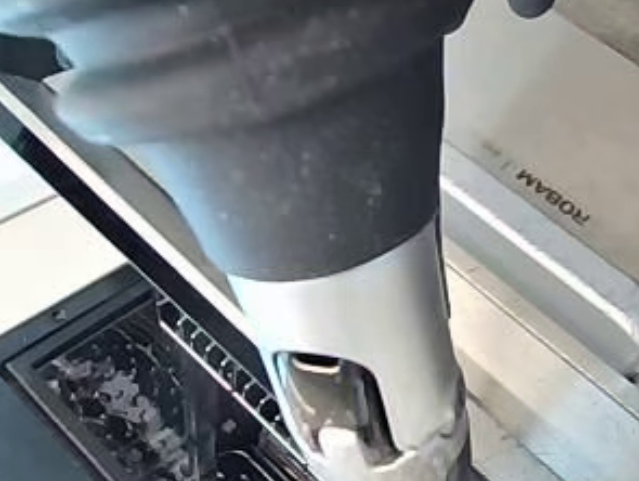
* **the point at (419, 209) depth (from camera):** 0.06 m
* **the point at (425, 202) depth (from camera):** 0.06 m
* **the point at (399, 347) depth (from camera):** 0.07 m
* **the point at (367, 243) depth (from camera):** 0.06 m
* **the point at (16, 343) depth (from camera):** 0.57 m
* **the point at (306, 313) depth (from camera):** 0.07 m
